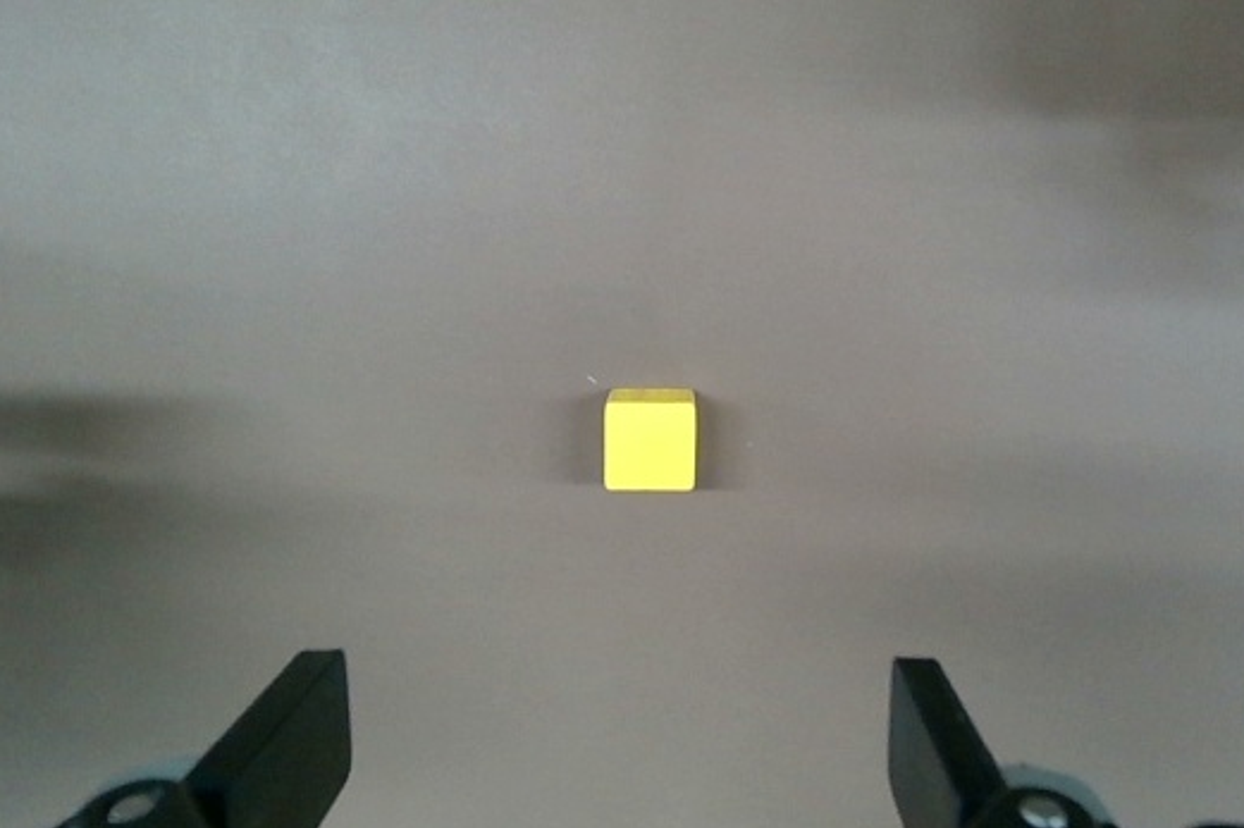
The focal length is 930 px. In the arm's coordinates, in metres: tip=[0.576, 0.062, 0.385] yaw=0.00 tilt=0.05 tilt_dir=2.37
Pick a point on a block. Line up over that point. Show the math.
Block: pixel (650, 440)
Going straight down, the gripper lands at: (684, 401)
Offset right in the image ~ -0.019 m
Offset up in the image ~ -0.021 m
Image right, in the arm's axes = (cos(yaw), sin(yaw)) = (cos(0.00), sin(0.00)) = (1.000, 0.000)
Image up, in the arm's axes = (-sin(yaw), cos(yaw)) = (0.000, 1.000)
Move = offset right * image right + offset up * image up = -0.019 * (1.000, 0.000) + (-0.021) * (0.000, 1.000) = (-0.019, -0.021) m
Goal = tip + move = (0.576, 0.062) + (-0.019, -0.021) = (0.557, 0.041) m
Length of the move = sqrt((-0.019)**2 + (-0.021)**2) = 0.028 m
Lined up to begin with (within 0.02 m)? 0.028 >= 0.02, so no
